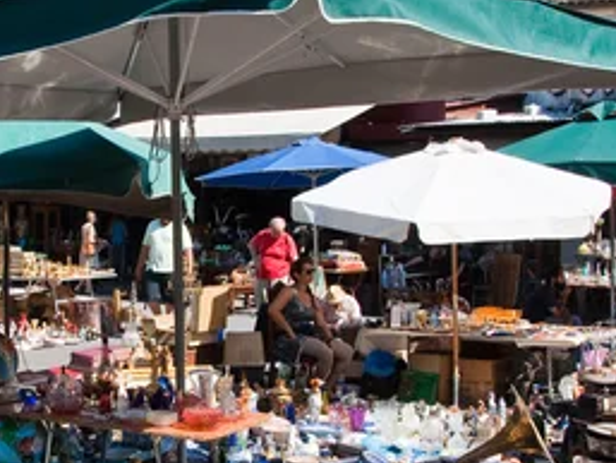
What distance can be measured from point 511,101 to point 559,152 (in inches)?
646

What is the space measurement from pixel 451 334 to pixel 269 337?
1.56 m

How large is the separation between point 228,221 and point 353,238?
3.90m

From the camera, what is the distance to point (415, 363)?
31.6 feet

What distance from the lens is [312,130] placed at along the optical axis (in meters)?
17.3

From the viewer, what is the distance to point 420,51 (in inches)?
233

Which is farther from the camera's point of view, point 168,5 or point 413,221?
point 413,221

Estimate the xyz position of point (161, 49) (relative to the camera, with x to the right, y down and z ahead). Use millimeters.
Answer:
(-818, -1019, 6086)

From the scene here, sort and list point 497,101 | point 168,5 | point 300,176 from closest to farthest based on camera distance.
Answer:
point 168,5 < point 300,176 < point 497,101

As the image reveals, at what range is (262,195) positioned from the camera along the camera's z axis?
26006mm

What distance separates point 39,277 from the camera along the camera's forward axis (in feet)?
53.9

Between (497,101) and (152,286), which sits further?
(497,101)

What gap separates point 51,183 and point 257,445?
2250mm

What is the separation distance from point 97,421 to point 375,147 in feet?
66.0

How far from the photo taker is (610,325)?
1119 cm

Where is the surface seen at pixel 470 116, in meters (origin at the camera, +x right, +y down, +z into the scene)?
(3.49, -2.48, 24.31)

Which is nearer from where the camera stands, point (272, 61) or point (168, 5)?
point (168, 5)

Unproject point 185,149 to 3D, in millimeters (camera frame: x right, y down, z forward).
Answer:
(-740, -494, 6584)

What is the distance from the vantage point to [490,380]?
9.42 meters

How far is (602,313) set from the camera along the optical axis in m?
16.6

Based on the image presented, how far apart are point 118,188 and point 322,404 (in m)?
2.87

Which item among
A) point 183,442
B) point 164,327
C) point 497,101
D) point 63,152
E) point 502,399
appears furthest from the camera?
point 497,101

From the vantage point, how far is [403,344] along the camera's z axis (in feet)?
33.1
